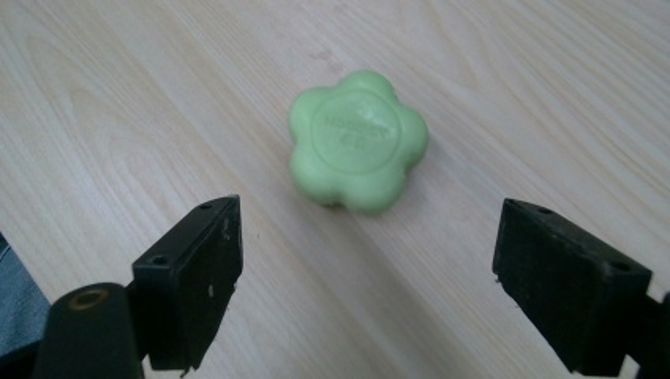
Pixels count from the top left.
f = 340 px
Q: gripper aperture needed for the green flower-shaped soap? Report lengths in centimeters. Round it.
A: Approximately 6 cm.
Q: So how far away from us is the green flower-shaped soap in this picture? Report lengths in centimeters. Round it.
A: Approximately 15 cm.
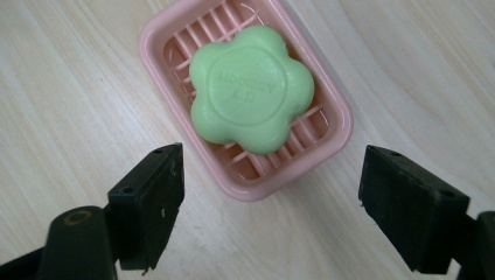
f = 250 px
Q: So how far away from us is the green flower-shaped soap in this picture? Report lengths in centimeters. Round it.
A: Approximately 12 cm.
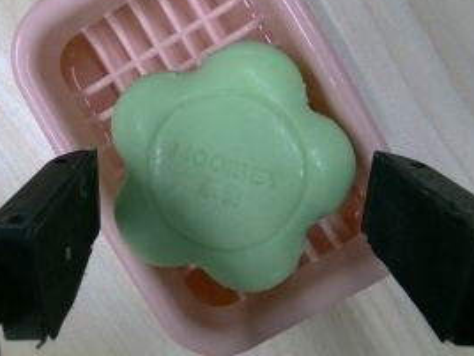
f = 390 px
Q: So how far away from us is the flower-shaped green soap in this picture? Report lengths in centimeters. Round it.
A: Approximately 9 cm.
